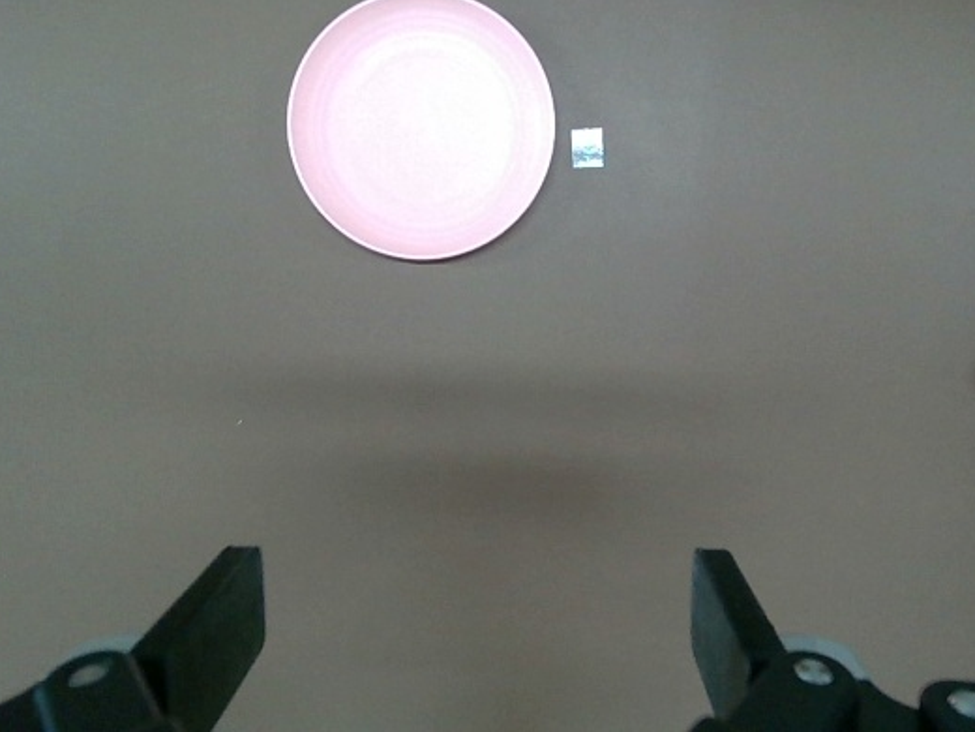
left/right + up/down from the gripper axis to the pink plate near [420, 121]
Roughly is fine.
The alignment correction needed for the pink plate near [420, 121] in the end effector's frame is 0.07 metres to the left and 0.16 metres up.
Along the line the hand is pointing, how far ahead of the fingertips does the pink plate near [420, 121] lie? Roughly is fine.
0.41 metres more.
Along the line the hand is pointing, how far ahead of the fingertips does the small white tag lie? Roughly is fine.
0.41 metres more.
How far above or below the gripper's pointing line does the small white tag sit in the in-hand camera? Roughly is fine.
About 0.13 metres up.
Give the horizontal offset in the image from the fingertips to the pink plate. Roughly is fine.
0.07 metres to the left to line up with the pink plate.
